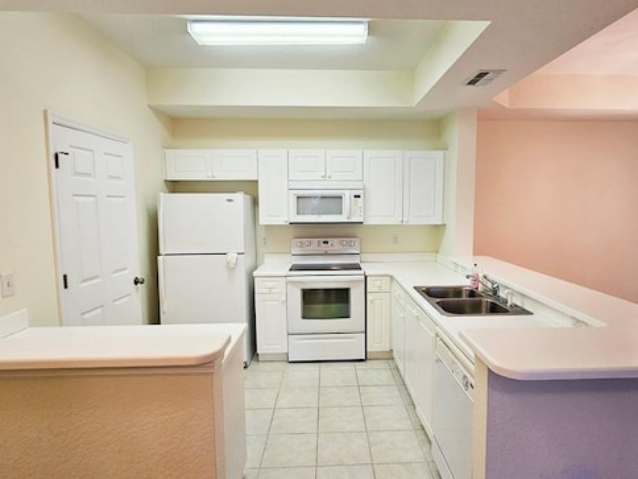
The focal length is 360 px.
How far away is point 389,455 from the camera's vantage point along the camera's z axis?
7.09ft

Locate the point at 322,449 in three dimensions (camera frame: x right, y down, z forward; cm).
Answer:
(3, 130, 225)

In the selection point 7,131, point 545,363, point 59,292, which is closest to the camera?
point 545,363

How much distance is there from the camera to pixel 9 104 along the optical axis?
1834 millimetres

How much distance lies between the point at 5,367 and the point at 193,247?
200 cm

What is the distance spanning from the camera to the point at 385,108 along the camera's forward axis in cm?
331

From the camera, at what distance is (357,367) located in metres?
3.37

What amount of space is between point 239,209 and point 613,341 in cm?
276

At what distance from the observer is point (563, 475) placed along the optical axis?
1280mm

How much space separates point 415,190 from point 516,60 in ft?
5.45

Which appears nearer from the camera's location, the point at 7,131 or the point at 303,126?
the point at 7,131

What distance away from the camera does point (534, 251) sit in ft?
13.3

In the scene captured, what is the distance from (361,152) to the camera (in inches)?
140

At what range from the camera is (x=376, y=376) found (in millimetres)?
3174

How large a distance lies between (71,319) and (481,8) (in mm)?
2681

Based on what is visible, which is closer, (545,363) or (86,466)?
(545,363)

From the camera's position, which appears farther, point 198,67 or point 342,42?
point 198,67

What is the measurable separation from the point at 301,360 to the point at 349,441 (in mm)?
1232

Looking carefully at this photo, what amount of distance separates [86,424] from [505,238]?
13.4ft

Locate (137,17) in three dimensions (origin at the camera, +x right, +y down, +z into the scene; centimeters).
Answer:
(-113, -139, 237)

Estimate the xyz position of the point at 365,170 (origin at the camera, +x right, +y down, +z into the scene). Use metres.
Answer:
(0.48, -0.68, 3.59)

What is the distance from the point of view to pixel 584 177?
3957mm

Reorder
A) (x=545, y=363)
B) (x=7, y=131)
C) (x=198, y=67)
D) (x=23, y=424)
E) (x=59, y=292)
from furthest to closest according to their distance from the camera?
(x=198, y=67)
(x=59, y=292)
(x=7, y=131)
(x=23, y=424)
(x=545, y=363)
